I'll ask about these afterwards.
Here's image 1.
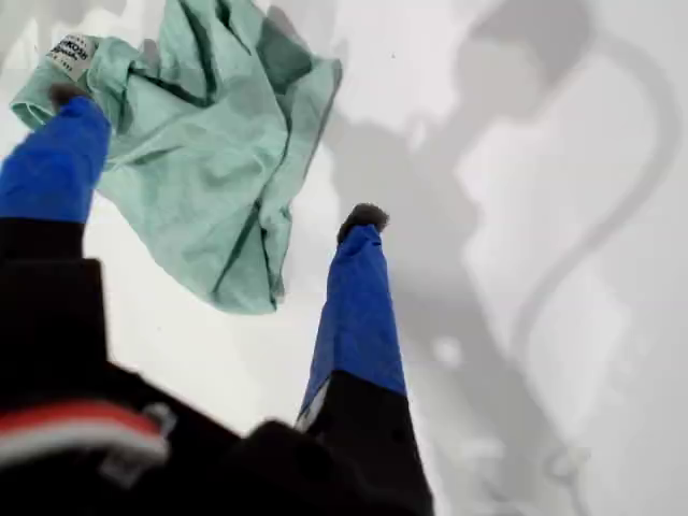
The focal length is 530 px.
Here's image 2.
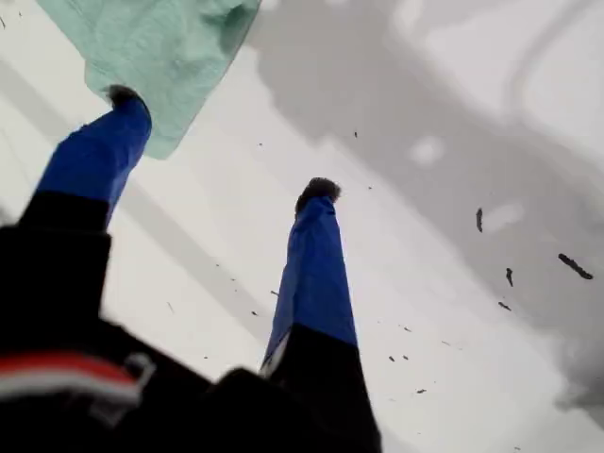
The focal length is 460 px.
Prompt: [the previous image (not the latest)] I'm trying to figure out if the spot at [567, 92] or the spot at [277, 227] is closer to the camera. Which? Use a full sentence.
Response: Looking at the spot at [567, 92] and the spot at [277, 227], the camera sits closer to the spot at [567, 92].

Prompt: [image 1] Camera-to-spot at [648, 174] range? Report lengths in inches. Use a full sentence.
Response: The picture puts the spot at [648, 174] at a depth of 8.6in.

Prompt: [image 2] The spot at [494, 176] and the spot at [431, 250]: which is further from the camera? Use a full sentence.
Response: Of the spot at [494, 176] and the spot at [431, 250], the one sitting further away is the spot at [431, 250].

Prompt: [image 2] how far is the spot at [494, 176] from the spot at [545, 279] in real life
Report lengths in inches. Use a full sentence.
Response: Measured point to point, the spot at [545, 279] and the spot at [494, 176] are 1.9in apart.

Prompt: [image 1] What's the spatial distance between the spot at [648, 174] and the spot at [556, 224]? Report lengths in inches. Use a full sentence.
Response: In the real scene, the spot at [648, 174] and the spot at [556, 224] are separated by 1.6in, point to point.

